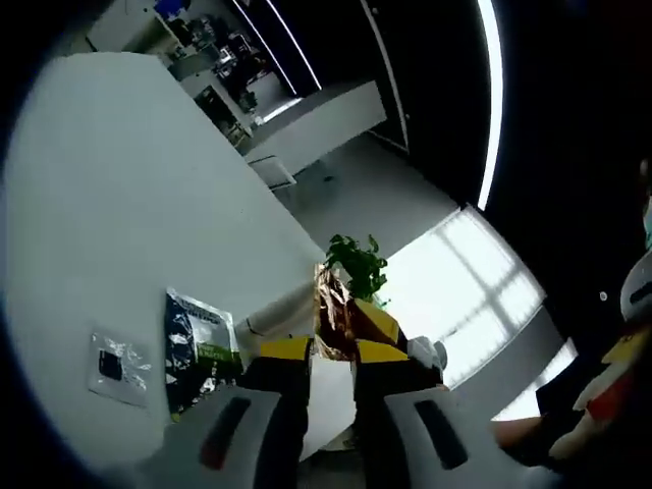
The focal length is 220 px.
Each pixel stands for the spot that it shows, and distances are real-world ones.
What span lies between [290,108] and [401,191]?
2.076 meters

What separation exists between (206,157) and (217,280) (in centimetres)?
44.0

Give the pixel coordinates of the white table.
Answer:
[102,204]

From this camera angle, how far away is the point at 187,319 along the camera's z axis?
20.5 cm

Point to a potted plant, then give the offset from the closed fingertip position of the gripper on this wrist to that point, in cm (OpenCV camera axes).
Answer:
[357, 265], offset (12.7, 5.2, 88.6)

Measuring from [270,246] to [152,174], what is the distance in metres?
0.444

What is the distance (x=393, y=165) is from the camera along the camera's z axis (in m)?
3.290

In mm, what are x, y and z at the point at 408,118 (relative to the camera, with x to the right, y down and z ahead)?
(1147, -1855, 2659)

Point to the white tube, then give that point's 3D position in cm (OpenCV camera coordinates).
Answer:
(280, 311), at (-6.6, 8.9, 27.0)

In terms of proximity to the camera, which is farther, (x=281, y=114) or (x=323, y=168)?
(x=323, y=168)

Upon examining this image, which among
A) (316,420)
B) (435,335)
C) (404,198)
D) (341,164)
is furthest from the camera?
(341,164)

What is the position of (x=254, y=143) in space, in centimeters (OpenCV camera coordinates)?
(-103.2, -135.5, 254.8)

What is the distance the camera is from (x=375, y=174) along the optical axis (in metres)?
3.315

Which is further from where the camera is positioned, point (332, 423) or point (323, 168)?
point (323, 168)

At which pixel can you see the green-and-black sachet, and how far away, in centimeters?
(199,352), 18.8 centimeters

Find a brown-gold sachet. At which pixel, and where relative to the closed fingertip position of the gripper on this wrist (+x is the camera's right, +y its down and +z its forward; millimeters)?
(331, 311), offset (3, -7, 11)

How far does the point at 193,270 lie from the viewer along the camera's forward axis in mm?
271

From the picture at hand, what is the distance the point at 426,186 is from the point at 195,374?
3316 mm

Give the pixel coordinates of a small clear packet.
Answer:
(117, 363)

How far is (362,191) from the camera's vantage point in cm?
324.0

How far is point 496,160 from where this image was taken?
1538 millimetres

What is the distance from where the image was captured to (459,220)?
8.357 ft

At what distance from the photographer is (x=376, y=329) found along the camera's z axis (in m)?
0.152
